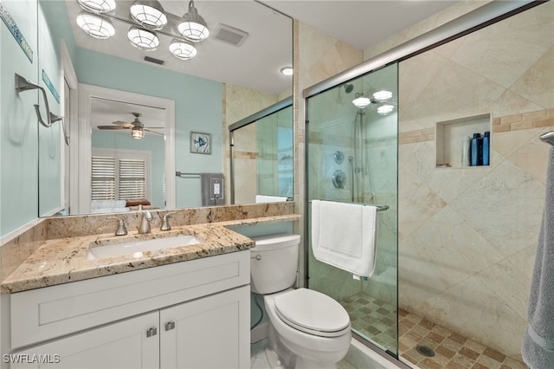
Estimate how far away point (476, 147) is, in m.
1.789
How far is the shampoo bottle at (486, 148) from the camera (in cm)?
174.0
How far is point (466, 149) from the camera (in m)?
1.848
